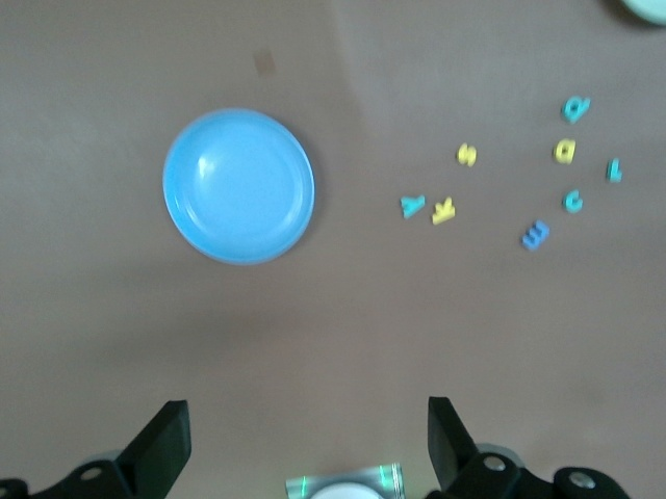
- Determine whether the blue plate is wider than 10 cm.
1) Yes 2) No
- 1)
